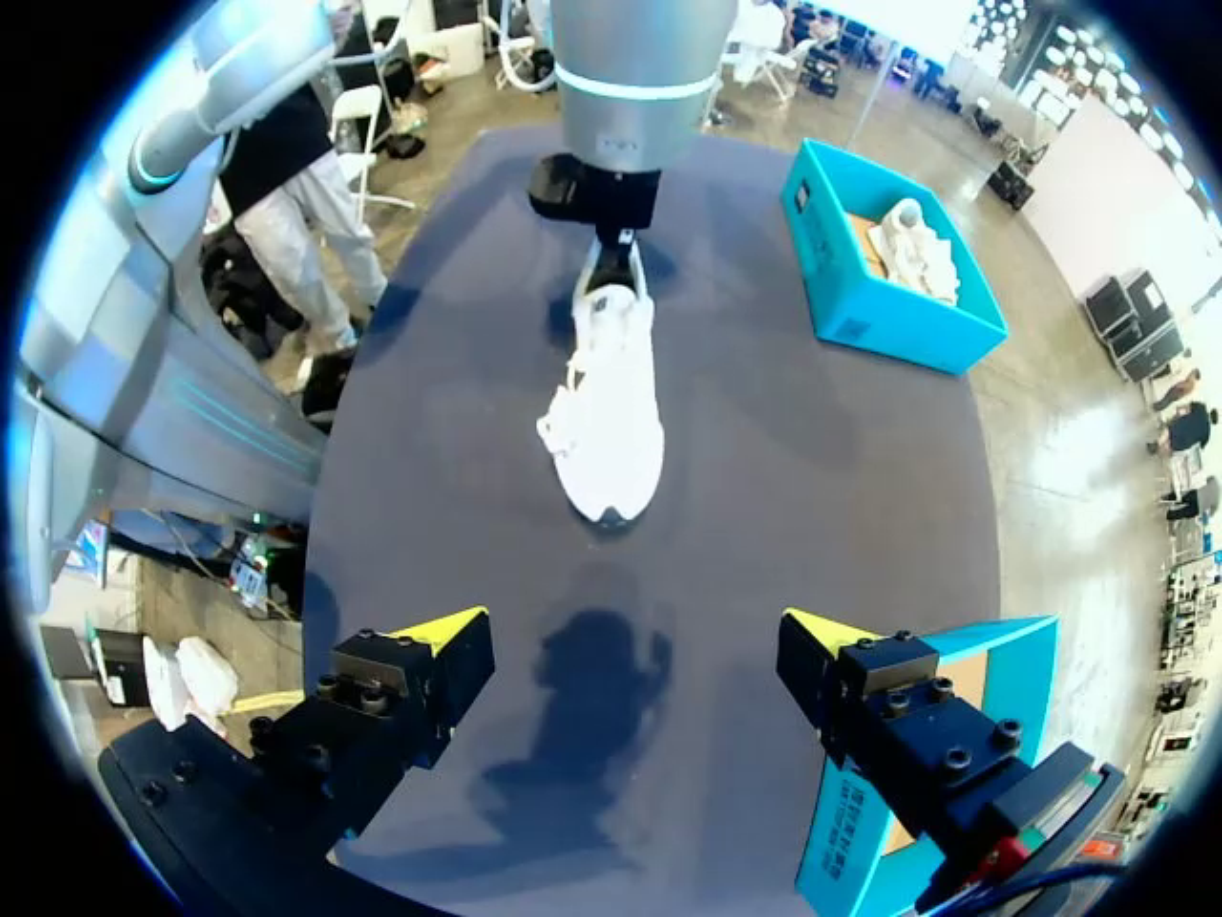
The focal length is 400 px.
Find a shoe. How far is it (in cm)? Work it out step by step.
Position in the image: (600, 428)
Edges: (590, 292), (607, 525)
Size in pixels = √((607 − 590)² + (525 − 292)²) = 234 px
Real size ≈ 21.4 cm
Depth = focal length × real size / size in pixels = 400 × 21.4 / 234 = 36.6 cm
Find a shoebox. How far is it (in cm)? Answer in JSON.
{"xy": [863, 310], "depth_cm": 42.4}
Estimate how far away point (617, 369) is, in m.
0.345
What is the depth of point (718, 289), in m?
0.513
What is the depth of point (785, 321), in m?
0.506
